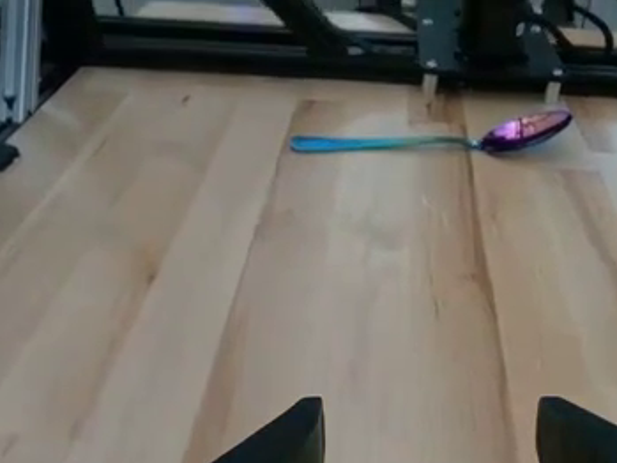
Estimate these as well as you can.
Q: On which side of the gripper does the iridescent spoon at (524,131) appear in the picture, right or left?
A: right
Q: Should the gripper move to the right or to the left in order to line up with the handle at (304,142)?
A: left
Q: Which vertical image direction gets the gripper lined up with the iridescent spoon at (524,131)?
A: up
